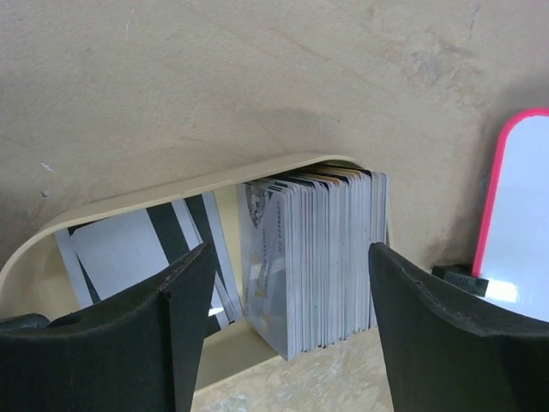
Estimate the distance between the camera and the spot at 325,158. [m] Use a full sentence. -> Seen from the camera, the spot at 325,158 lies at a depth of 0.185 m.
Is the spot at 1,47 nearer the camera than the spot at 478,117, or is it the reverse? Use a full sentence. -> Between the spot at 1,47 and the spot at 478,117, the one that comes first in depth is the spot at 1,47.
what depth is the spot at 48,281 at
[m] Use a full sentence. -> From the viewpoint of this photo, the spot at 48,281 is 0.192 m away.
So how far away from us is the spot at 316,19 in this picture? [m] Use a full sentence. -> The estimated depth of the spot at 316,19 from the camera is 0.217 m.
